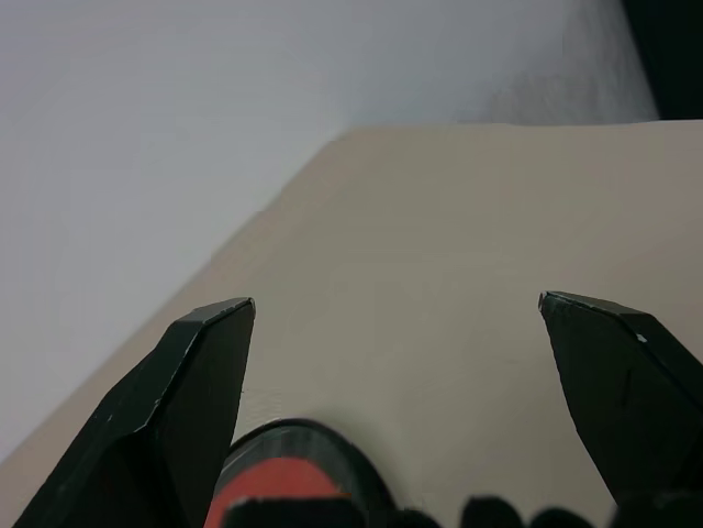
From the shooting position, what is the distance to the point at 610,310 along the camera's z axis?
79mm

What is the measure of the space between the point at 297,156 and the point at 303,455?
52.3cm

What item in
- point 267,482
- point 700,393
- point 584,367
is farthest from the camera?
point 267,482

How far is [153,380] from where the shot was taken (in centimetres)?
6.4

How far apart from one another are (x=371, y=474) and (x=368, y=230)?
9.39 inches

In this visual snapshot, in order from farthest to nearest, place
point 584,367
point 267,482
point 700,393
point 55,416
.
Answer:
point 55,416
point 267,482
point 584,367
point 700,393

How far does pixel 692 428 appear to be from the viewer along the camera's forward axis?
0.197 feet

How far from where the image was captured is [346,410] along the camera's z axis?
0.266 m

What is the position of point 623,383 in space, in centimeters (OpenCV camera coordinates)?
(4.7, 2.0, 7.3)

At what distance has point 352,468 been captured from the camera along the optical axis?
0.215 metres

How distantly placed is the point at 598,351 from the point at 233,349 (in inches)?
2.78

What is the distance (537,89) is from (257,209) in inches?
22.55

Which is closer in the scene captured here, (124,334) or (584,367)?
(584,367)

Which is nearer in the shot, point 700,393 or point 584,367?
point 700,393

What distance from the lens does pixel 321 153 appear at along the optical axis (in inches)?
25.24

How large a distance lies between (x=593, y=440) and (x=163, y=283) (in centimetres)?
63.7

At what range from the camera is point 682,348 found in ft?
0.227

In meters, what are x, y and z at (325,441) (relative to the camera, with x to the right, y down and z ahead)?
(-0.011, 0.100, 0.242)

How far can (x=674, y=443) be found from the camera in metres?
0.063

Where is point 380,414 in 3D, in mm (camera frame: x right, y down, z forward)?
(21, 86, 248)

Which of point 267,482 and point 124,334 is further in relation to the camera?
point 124,334

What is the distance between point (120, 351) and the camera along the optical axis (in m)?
0.603

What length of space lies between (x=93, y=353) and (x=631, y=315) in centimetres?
69.4
